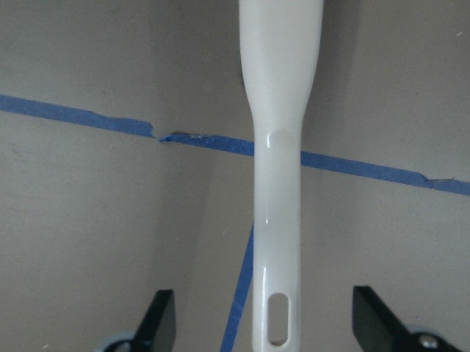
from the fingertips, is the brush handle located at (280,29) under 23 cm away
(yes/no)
Yes.
